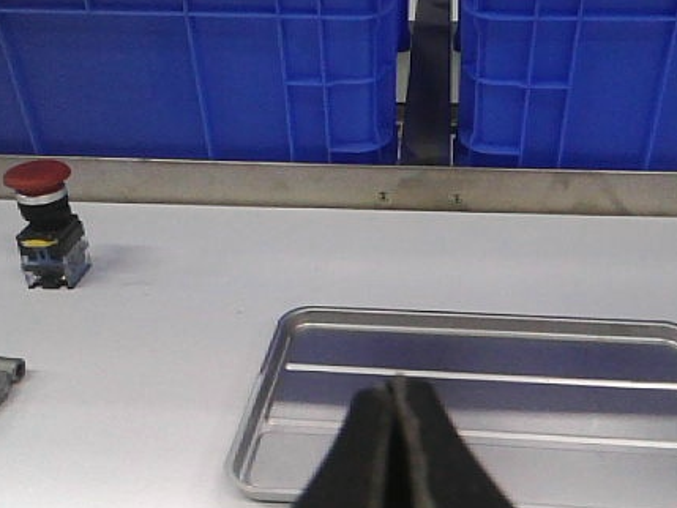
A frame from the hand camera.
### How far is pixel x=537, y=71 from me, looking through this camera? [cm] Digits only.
50.6

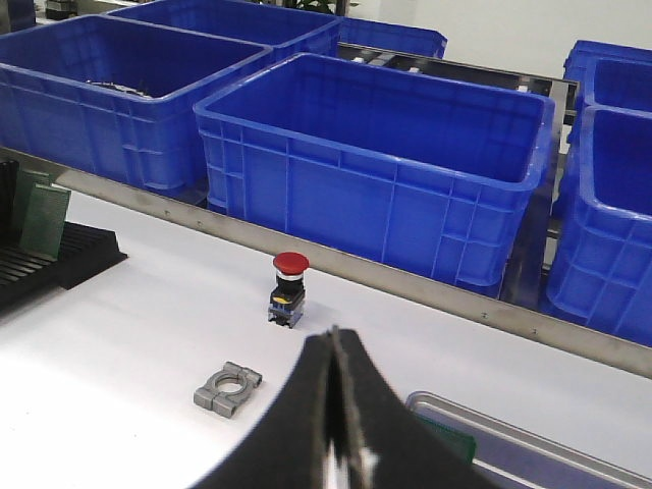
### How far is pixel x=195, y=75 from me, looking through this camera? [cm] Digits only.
97.1

